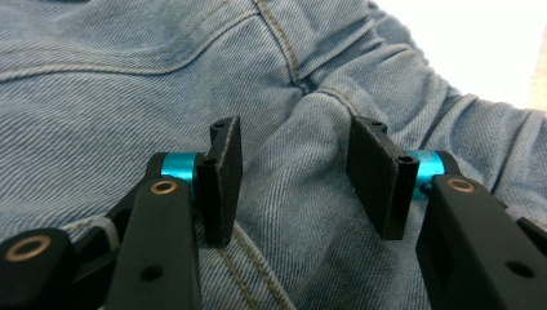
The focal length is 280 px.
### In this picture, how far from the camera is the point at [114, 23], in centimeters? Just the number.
14.9

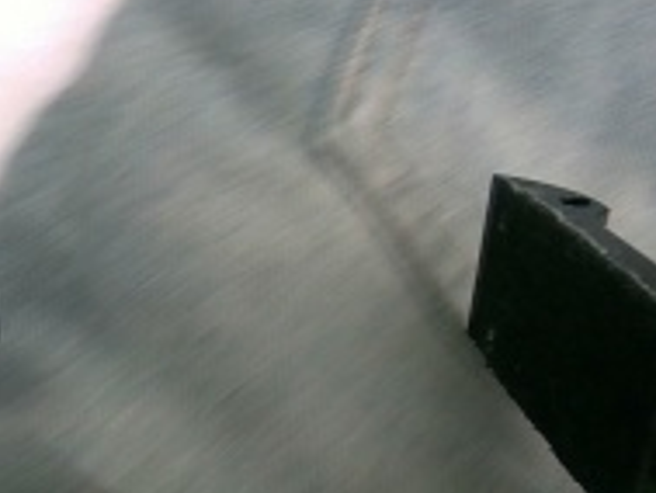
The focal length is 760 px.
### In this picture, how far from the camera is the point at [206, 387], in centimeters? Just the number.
12.0

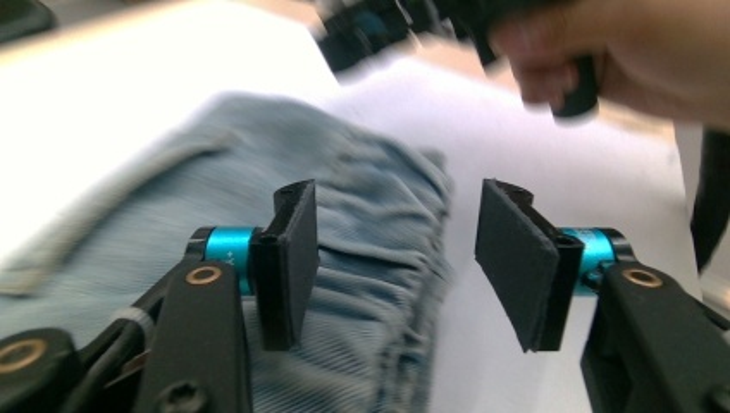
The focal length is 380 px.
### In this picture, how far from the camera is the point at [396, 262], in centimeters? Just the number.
19.6

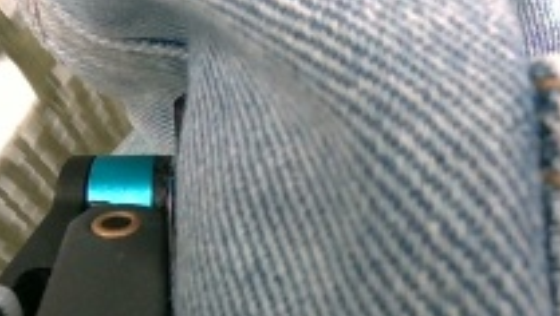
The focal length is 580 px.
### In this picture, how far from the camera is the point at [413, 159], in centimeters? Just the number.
5.8

